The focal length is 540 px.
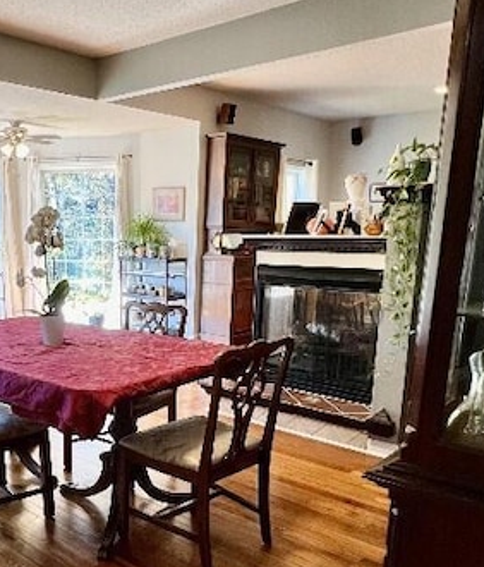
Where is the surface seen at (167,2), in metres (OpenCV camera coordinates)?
(-0.50, -1.76, 3.39)

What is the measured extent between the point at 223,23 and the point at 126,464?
3093 mm

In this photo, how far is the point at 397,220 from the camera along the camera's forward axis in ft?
9.79

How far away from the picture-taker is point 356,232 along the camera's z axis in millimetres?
3947

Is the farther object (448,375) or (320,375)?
(320,375)

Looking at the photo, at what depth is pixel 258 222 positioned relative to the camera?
6.09m

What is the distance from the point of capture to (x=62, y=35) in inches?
152

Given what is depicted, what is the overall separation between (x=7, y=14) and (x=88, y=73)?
108cm

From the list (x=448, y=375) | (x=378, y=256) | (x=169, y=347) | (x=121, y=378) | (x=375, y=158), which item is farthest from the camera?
(x=375, y=158)

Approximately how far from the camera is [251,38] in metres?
3.71

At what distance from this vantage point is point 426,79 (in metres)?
5.23

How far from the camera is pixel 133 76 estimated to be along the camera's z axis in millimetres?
4320

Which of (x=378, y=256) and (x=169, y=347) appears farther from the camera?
(x=378, y=256)

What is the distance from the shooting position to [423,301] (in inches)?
45.1

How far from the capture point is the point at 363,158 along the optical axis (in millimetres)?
7521

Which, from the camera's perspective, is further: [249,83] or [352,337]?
[249,83]

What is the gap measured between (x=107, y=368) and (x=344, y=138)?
6.24 meters

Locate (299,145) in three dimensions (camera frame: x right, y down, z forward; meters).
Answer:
(0.61, -1.71, 7.04)

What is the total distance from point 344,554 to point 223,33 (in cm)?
327

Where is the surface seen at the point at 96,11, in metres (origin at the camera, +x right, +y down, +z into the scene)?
(-0.98, -1.78, 3.45)

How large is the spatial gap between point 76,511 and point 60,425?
0.83 m

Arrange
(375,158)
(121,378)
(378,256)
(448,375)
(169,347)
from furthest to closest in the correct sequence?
(375,158) > (378,256) > (169,347) > (121,378) > (448,375)

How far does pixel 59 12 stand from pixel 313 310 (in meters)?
2.68
